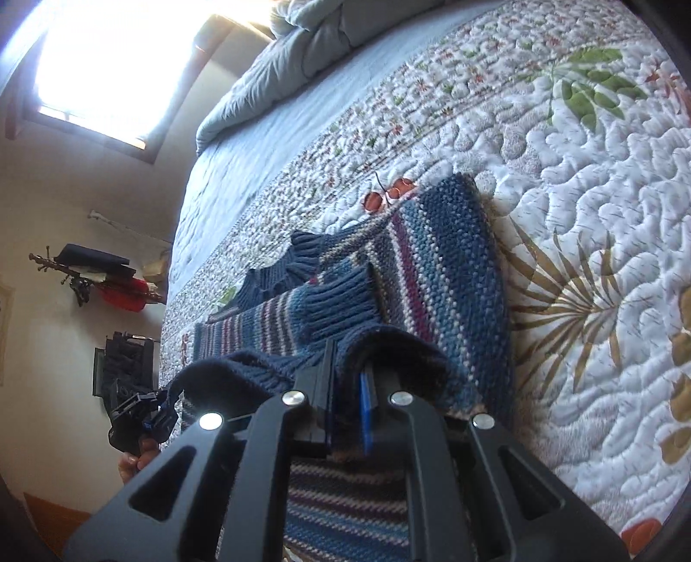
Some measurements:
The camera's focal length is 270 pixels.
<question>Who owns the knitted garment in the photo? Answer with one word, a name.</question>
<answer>I can't tell who owns it from the photo.</answer>
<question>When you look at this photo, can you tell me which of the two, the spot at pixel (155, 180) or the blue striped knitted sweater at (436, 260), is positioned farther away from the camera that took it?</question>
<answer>spot at pixel (155, 180)</answer>
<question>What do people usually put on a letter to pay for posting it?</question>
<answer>A postage stamp.</answer>
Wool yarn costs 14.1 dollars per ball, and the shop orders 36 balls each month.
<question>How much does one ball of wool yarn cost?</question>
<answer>14.1 dollars.</answer>
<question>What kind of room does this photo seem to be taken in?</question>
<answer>It looks like a bedroom with a bright window.</answer>
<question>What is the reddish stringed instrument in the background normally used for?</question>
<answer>Playing music.</answer>
